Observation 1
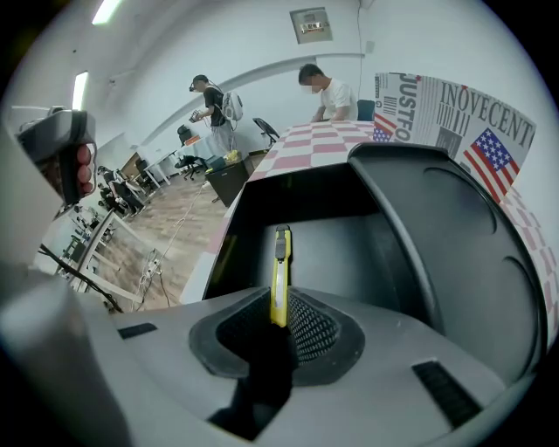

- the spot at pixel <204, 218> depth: 155 cm
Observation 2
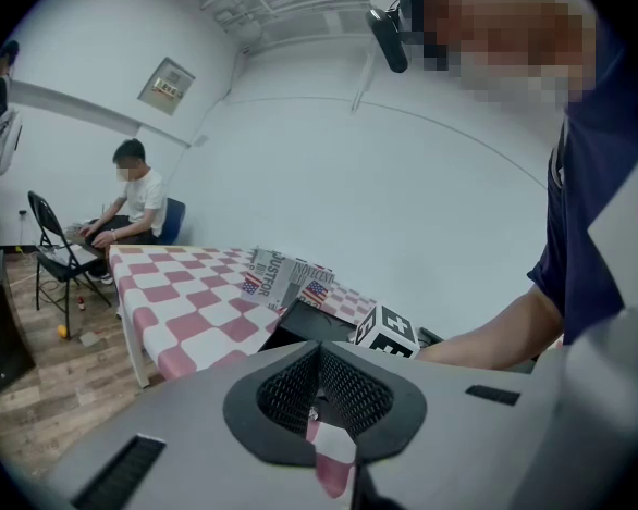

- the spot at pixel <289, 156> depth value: 124 cm
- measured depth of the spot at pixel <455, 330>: 88 cm
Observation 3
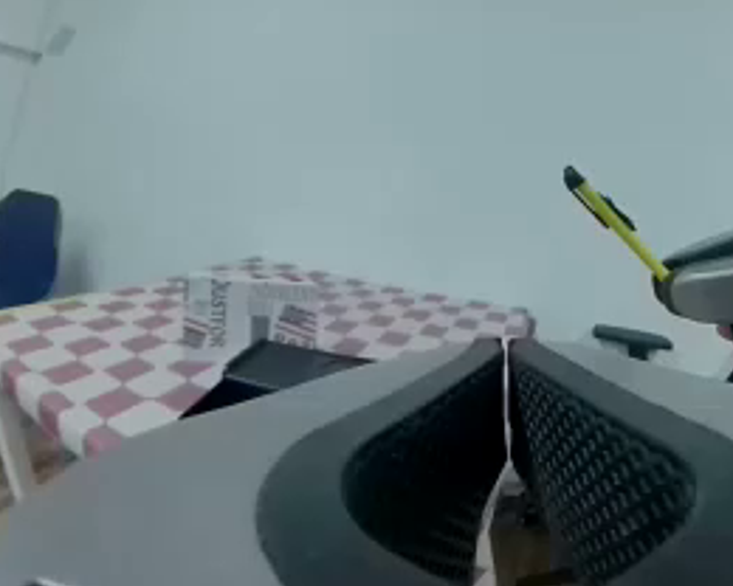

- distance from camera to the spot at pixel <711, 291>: 15 cm
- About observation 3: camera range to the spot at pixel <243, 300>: 88 cm
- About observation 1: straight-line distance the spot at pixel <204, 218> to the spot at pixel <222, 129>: 134 cm
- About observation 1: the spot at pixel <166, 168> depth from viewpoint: 315 cm
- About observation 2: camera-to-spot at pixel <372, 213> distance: 106 cm
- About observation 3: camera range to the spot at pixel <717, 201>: 98 cm
